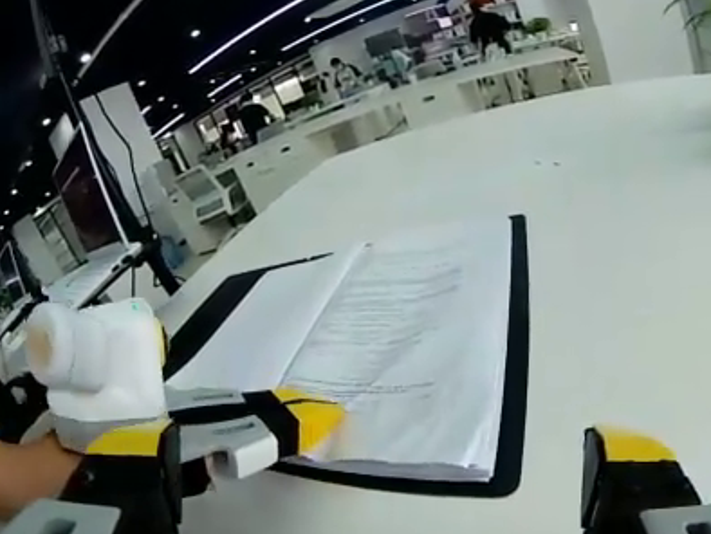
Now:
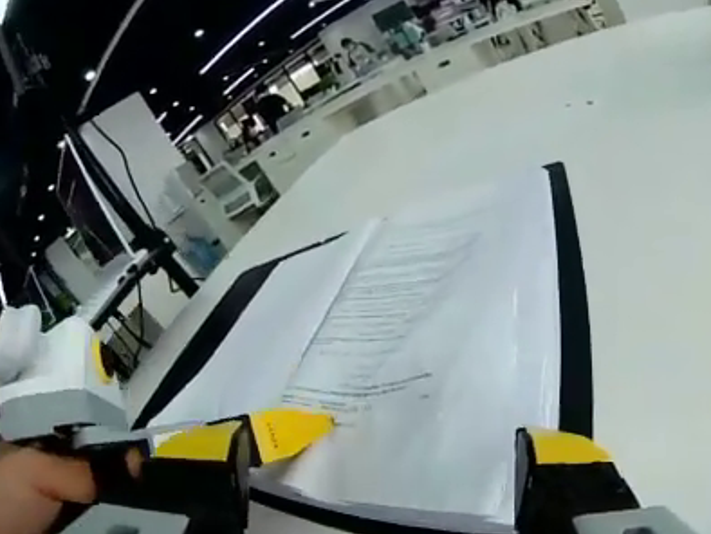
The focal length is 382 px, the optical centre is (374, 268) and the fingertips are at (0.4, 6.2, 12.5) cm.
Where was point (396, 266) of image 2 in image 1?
[381, 285]
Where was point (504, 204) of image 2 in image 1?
[472, 246]
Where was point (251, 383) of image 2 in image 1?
[245, 374]
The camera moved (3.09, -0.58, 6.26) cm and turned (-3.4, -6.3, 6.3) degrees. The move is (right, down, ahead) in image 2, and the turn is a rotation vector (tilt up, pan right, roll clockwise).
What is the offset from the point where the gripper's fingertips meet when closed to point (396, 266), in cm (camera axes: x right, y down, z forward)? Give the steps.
Same point in image 1: (381, 285)
Lens distortion: small
Without the rotation = (381, 285) rotated by (3.4, 6.3, -6.3) degrees = (424, 259)
Shift in x = 424 - 396 = 28 px
Pixels from centre = 424 - 374 = 50 px
Depth = (focal length * move right - pixels from centre * move ahead) / shift = (382 * 3.09 - 50 * 6.26) / 28 = (1180.38 - 313) / 28 = 867.38 / 28 = 31.0 cm
Right of the camera = (x - centre x) * depth / focal length = (396 - 374) * 31.0 / 382 = 1.8 cm
Down from the camera = (y - centre y) * depth / focal length = (266 - 268) * 31.0 / 382 = -0.2 cm
From the fingertips = (right, down, depth) - fingertips = (1.8, -0.2, 31.0) - (0.4, 6.2, 12.5) = (1.4, -6.4, 18.5) cm
Between the fingers? no
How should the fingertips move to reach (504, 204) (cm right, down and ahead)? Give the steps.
Same point in image 1: (472, 246)
Lens distortion: too large to triangulate
Depth by eye ~ 30.2 cm
Right of the camera ~ 10.8 cm
Down from the camera ~ -5.3 cm
From the fingertips = (right, down, depth) - fingertips = (10.8, -5.3, 30.2) - (0.4, 6.2, 12.5) = (10.4, -11.5, 17.7) cm
Between the fingers? no
